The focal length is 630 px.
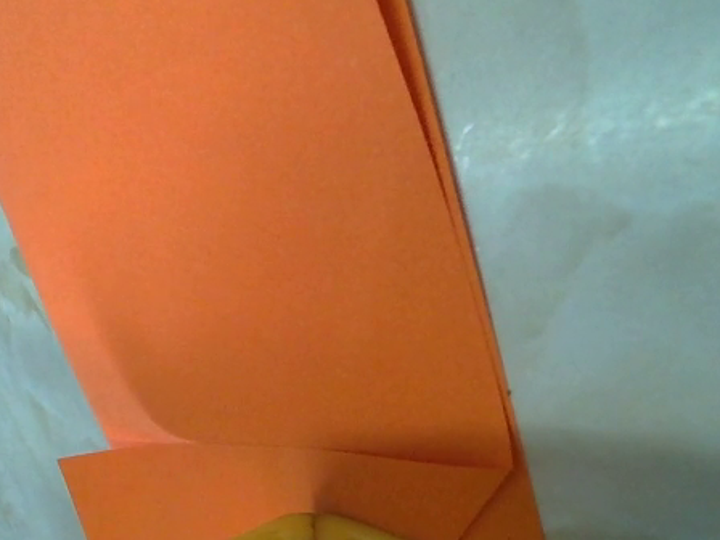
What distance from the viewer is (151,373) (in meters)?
0.110

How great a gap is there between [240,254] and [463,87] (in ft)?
0.128

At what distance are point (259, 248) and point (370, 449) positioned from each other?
29 mm

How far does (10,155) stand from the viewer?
0.120 metres

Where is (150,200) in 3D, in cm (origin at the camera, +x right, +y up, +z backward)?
(-3.2, 1.1, -9.4)

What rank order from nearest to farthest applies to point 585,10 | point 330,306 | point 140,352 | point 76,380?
point 585,10 → point 330,306 → point 140,352 → point 76,380

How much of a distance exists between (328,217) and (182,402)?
0.170 ft

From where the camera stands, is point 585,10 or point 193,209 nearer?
point 585,10

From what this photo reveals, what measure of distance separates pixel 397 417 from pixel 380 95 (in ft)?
0.119

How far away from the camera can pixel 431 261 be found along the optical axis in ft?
0.214

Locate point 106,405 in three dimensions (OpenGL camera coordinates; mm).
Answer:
(-53, -28, -126)

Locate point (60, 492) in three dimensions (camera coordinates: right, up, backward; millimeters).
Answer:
(-88, -65, -174)

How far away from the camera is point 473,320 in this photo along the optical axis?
0.064m

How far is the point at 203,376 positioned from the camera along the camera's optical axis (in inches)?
3.90

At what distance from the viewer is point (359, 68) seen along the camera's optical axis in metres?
0.064

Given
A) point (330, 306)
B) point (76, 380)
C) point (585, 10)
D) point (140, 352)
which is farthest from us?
point (76, 380)

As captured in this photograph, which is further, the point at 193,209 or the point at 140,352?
the point at 140,352

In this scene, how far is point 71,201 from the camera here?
0.361ft

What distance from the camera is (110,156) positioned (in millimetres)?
98

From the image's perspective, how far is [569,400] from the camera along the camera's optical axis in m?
0.060

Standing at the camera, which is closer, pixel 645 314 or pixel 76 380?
pixel 645 314

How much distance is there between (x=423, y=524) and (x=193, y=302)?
4.6cm

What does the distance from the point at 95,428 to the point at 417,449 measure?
97 millimetres
